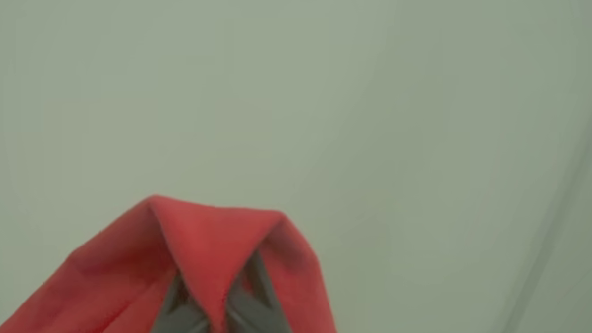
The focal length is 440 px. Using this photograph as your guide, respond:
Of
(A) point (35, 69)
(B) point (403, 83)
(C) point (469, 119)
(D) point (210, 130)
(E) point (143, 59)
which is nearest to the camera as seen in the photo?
(A) point (35, 69)

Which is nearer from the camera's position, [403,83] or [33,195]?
[33,195]

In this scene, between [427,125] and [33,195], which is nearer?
[33,195]

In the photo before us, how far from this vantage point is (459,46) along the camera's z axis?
744mm

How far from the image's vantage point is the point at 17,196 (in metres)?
0.42

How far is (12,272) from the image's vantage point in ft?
1.42

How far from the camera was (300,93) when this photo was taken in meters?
0.59

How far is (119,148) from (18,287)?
197 mm

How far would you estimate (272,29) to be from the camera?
1.770ft

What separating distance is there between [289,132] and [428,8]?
270mm

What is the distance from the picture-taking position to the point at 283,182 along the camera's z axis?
0.61 meters

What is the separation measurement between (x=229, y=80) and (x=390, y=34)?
0.24m

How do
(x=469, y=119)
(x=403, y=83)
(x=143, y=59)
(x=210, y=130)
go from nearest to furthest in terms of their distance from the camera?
(x=143, y=59) → (x=210, y=130) → (x=403, y=83) → (x=469, y=119)

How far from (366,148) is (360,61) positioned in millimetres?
129

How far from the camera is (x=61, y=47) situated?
0.41m

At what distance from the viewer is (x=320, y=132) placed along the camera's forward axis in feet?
2.03

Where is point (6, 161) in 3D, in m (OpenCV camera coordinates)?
(-0.293, -0.007, 0.403)

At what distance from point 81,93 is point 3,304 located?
0.26 meters

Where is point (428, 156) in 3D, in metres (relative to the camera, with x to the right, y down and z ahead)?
(0.213, -0.016, 0.777)

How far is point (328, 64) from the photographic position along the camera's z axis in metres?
0.60

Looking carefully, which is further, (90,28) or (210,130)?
(210,130)

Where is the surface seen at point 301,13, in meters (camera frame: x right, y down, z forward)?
(0.004, -0.185, 0.556)

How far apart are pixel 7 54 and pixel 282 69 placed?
1.016 ft
